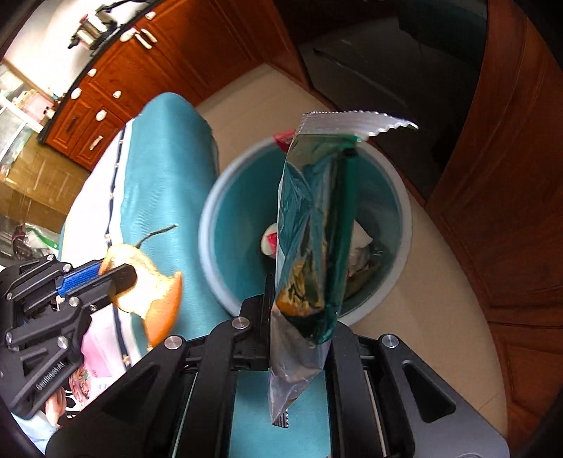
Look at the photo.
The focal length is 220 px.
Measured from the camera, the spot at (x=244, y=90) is 100 cm away.
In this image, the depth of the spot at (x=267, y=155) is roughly 27 cm.
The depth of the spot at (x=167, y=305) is 11 cm.
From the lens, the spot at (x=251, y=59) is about 91 cm away.
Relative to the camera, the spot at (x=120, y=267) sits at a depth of 10 cm.
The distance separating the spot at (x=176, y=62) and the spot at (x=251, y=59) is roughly 40 cm.
